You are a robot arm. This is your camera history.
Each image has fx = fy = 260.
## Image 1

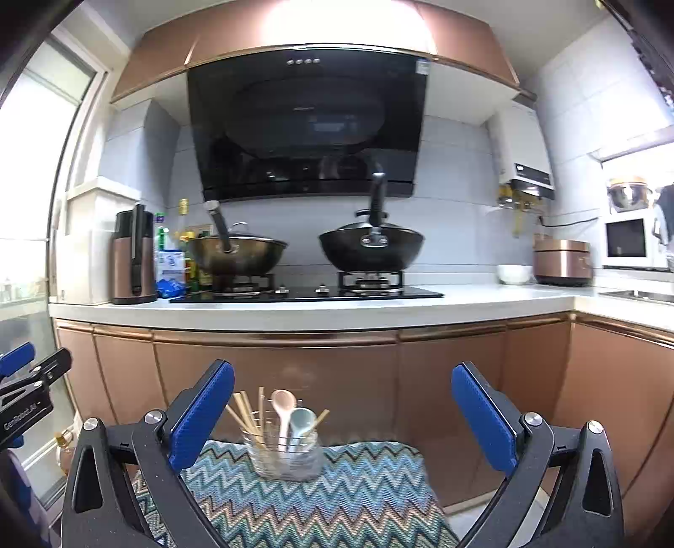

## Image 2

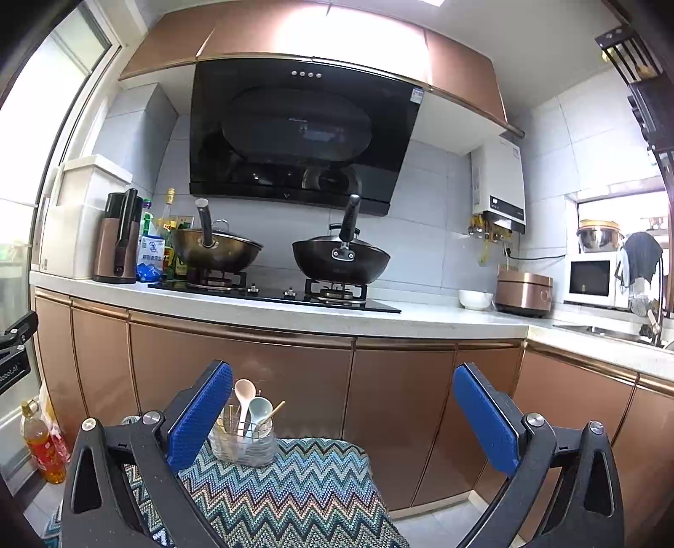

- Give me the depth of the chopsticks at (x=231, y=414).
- 47 cm
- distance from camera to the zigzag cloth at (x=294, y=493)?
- 37 cm
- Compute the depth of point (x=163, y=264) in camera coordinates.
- 77 cm
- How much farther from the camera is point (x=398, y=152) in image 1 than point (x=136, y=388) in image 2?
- 40 cm
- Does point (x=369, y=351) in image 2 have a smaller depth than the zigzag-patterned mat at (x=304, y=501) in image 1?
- no
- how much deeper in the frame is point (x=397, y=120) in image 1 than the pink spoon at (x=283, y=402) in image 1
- 34 cm
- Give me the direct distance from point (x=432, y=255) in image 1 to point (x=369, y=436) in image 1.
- 81 cm
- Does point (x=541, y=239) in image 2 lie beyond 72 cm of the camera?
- yes
